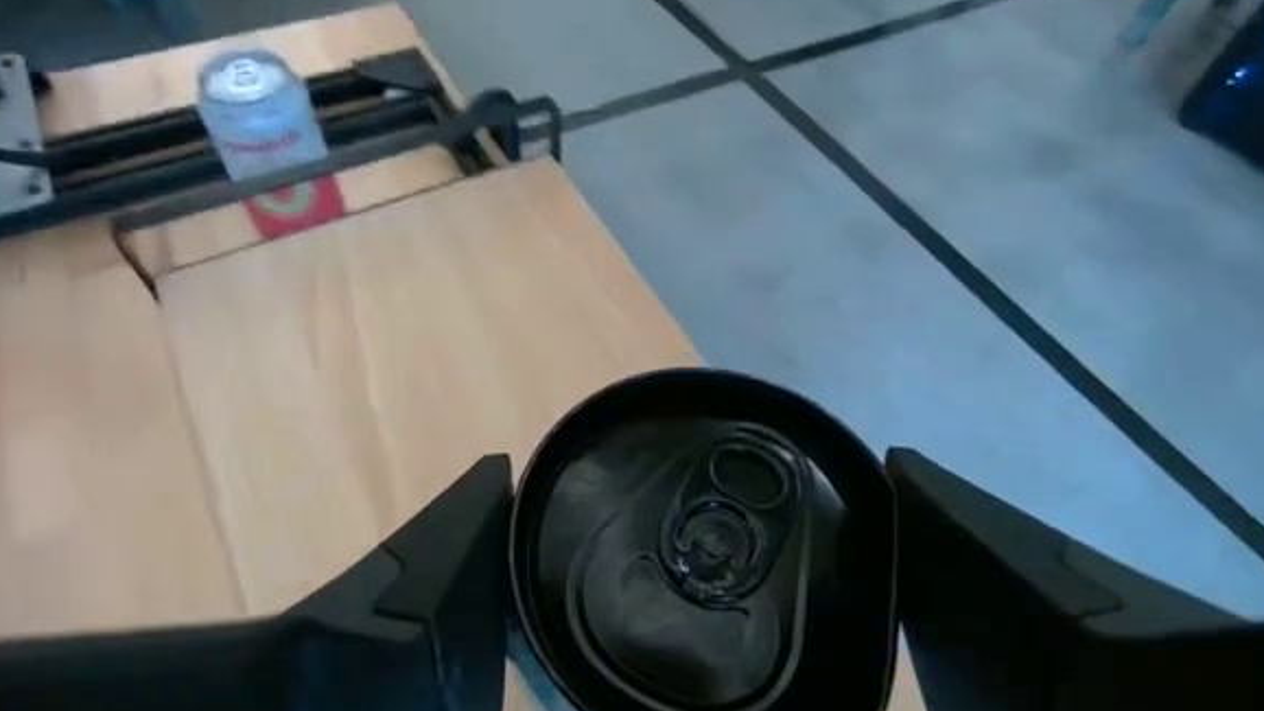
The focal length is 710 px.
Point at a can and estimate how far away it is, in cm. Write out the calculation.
Position in the image: (252, 103)
Edges: (206, 128), (308, 94)
Span in pixels = √((308 − 206)² + (128 − 94)²) = 108 px
True span ≈ 6.5 cm
Distance = focal length × true span / span in pixels = 710 × 6.5 / 108 = 42.7 cm
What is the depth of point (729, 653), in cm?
9.2
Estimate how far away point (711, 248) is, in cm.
159.1
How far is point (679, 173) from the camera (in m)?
1.732
